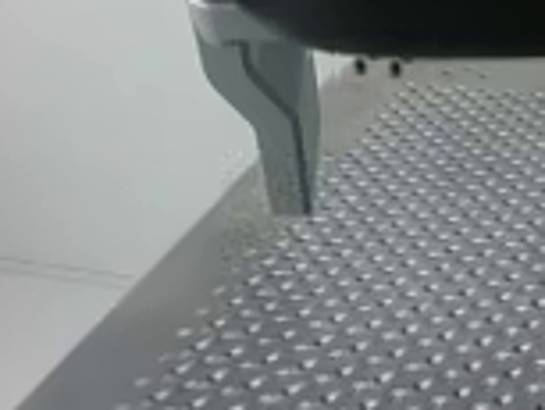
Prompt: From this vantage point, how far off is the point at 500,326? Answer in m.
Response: 0.547 m

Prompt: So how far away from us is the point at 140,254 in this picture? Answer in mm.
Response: 1844 mm

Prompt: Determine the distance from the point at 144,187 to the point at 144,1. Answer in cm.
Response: 32.3 cm

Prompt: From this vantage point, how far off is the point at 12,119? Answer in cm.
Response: 180.6 cm

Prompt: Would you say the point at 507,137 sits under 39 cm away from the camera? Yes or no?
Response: no

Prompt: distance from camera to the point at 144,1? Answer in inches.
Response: 62.0 in

